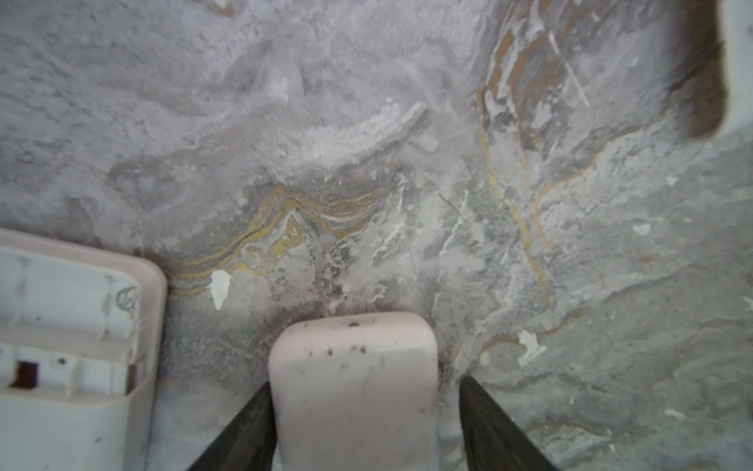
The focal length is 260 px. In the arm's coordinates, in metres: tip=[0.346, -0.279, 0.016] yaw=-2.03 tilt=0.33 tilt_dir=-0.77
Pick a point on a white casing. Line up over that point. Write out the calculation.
White casing: at (82, 298)
Where the gripper would land: (366, 395)
Offset right in the picture ≈ -0.083 m
Offset up in the picture ≈ 0.038 m
Picture right, in the arm's axes = (cos(yaw), sin(yaw)) = (cos(-2.03), sin(-2.03)) = (-0.443, -0.896)
Picture up, in the arm's axes = (-sin(yaw), cos(yaw)) = (0.896, -0.443)
Move = offset right · picture right + offset up · picture up = -0.083 · (-0.443, -0.896) + 0.038 · (0.896, -0.443) = (0.071, 0.058) m
Goal = tip + move = (0.346, -0.279) + (0.071, 0.058) = (0.417, -0.221) m
Length of the move = √(0.071² + 0.058²) = 0.092 m
Lined up to begin with (within 0.02 m)? 0.092 ≥ 0.02, so no
